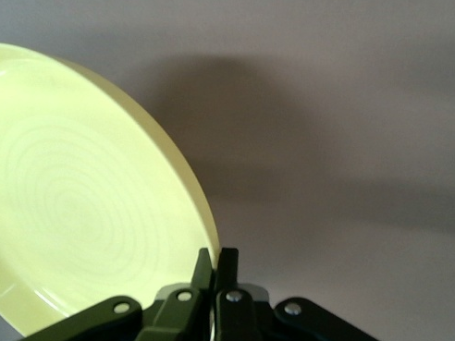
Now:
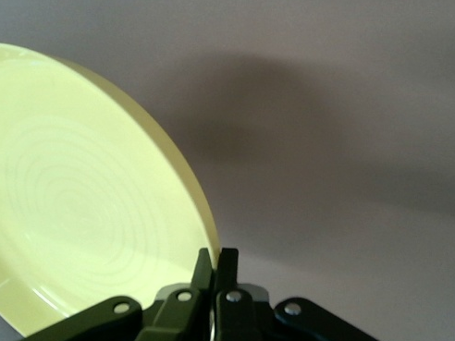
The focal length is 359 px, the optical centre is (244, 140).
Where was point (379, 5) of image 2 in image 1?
[283, 23]
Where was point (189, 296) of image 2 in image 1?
on the gripper
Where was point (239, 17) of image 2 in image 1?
[147, 47]
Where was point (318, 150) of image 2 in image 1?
[248, 180]
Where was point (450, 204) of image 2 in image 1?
[393, 228]
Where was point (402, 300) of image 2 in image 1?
hidden
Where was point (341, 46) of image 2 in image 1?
[252, 69]
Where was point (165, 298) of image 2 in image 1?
on the gripper
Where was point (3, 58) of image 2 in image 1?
moved
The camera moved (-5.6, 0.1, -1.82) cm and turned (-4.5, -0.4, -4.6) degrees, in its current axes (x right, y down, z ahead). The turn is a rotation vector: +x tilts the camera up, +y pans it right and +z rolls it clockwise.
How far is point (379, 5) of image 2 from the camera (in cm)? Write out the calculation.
Match in image 1: (283, 23)
Lens distortion: small
Without the rotation = (283, 23) rotated by (4.5, 0.4, 4.6) degrees = (297, -5)
Disparity in x = 297 - 379 = -82 px
Pixels from centre = 297 - 244 = 53 px
Depth = (focal length * move right - pixels from centre * move ahead) / disparity = (359 * (-5.6) - 53 * (-1.82)) / (-82) = (-2010.4 - (-96.46)) / (-82) = -1913.94 / (-82) = 23.3 cm
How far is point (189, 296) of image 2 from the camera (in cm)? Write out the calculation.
Match in image 1: it moves with the camera, so can't triangulate
Depth: about 11.8 cm
